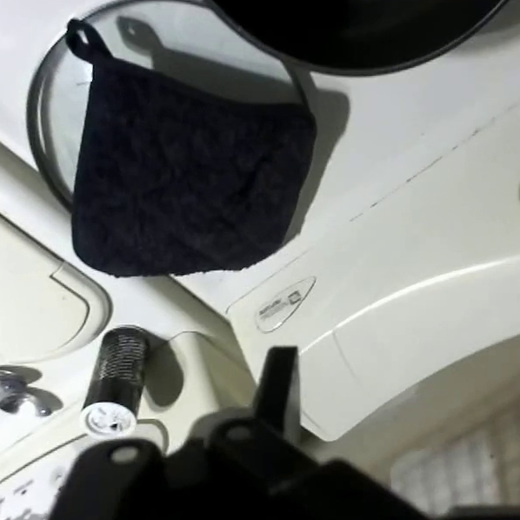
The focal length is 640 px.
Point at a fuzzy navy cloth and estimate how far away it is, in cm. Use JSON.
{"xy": [193, 156], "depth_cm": 38.6}
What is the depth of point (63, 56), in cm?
40.3
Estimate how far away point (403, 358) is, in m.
0.524
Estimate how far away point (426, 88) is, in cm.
46.8
